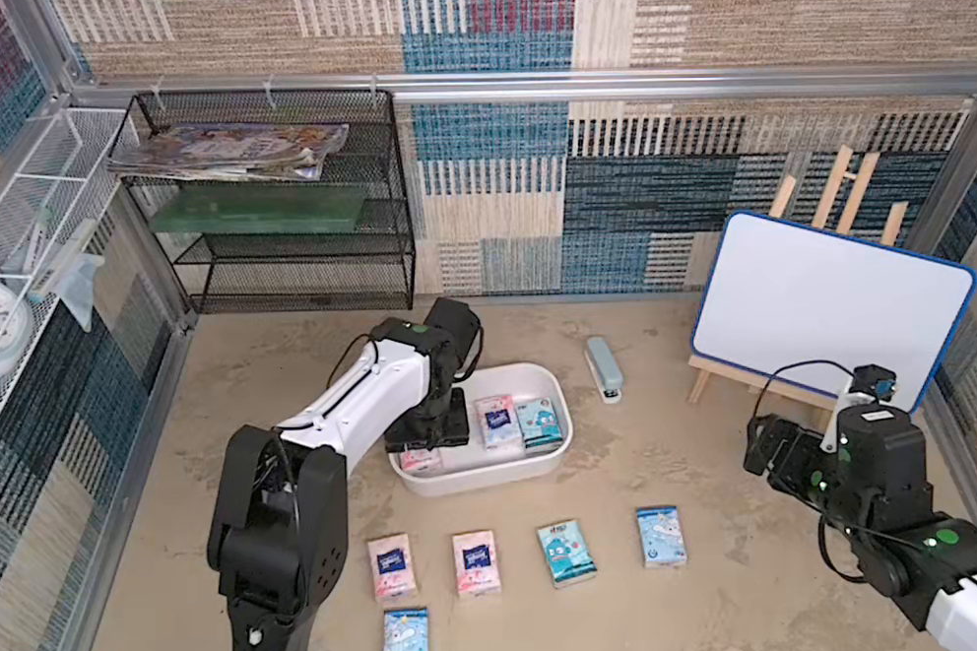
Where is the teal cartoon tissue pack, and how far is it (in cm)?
(564, 548), 92.5 cm
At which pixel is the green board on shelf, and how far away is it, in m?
(194, 208), 1.002 m
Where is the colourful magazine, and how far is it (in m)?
(164, 157), 0.844 m
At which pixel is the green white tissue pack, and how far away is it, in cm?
(539, 420), 104.1 cm
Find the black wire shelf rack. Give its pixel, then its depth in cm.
(215, 272), 115.7 cm
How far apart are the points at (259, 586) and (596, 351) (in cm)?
65.6
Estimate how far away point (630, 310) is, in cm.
123.2
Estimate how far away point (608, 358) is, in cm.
110.2
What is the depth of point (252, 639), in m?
0.591
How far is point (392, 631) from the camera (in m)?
0.861
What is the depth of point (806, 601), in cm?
90.5
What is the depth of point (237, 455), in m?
0.568
